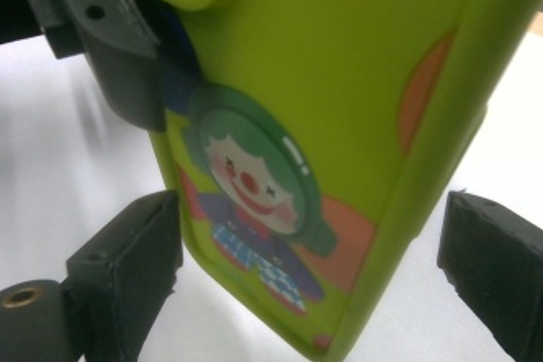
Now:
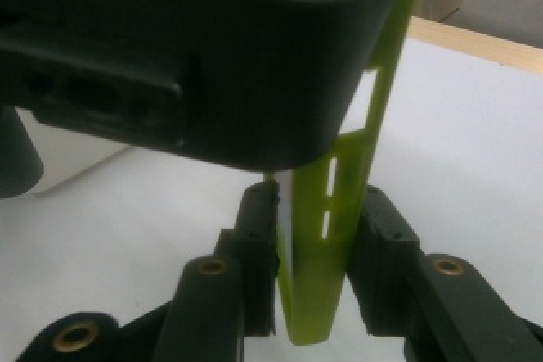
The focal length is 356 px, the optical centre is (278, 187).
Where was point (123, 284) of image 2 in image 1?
hidden
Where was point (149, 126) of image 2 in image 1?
moved
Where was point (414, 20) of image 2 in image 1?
[542, 16]
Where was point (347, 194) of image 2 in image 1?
moved
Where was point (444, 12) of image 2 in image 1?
out of view
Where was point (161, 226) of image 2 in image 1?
hidden
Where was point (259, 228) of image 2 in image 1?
on the gripper
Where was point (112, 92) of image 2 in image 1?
moved
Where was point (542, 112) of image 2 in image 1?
out of view
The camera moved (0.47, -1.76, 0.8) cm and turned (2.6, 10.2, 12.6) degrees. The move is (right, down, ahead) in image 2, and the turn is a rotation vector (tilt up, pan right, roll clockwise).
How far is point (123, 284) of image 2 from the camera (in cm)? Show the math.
Match in image 1: hidden, so can't triangulate
Estimated depth: about 20.3 cm
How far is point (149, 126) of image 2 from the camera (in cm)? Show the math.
Match in image 1: it moved, so can't triangulate
Estimated depth: about 3.4 cm
